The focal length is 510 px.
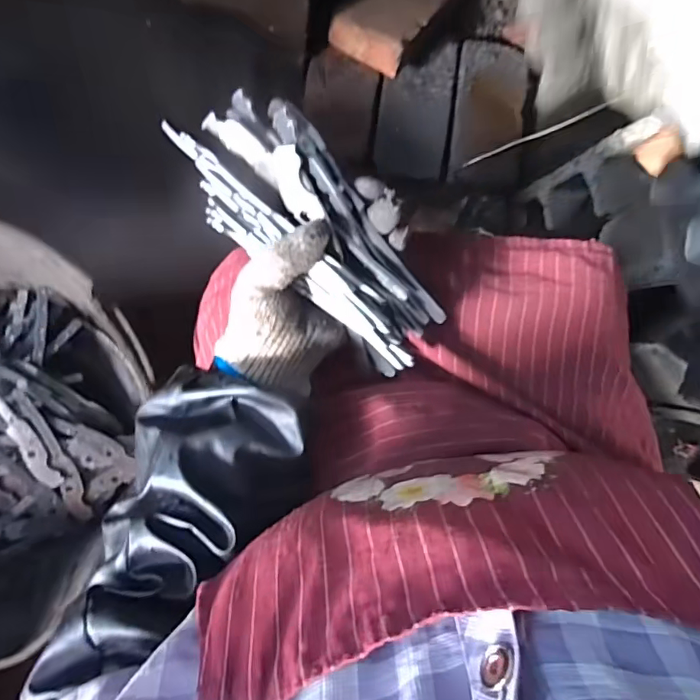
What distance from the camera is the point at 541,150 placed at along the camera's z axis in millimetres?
891

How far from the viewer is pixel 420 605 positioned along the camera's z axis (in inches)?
7.82

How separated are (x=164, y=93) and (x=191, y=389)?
69.3 cm

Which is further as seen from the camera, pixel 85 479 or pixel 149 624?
pixel 85 479

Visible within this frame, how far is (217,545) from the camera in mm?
303

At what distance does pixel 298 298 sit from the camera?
34.5 cm

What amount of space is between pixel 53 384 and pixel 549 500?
1.851ft

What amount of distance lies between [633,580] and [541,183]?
0.68 metres

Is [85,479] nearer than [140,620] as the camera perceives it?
No

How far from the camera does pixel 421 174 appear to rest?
0.83 m

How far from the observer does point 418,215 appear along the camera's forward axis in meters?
0.84

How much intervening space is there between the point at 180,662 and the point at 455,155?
0.80 m

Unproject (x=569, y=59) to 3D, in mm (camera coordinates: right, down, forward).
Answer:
(116, -153, 271)

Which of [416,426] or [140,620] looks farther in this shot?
[416,426]

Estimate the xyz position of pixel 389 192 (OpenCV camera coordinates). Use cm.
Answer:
(2.6, -10.4, 33.7)

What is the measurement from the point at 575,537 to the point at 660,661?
54 mm

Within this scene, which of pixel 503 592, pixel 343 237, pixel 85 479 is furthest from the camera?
pixel 85 479

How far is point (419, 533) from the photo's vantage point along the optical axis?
0.736 ft

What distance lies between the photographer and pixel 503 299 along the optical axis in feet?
1.33

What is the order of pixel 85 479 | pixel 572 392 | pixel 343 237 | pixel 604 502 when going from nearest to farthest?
pixel 604 502 → pixel 343 237 → pixel 572 392 → pixel 85 479

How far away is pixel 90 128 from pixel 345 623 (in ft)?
3.45

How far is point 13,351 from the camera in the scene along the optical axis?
22.82 inches

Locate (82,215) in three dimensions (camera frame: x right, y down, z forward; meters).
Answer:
(-0.516, -0.259, 0.989)
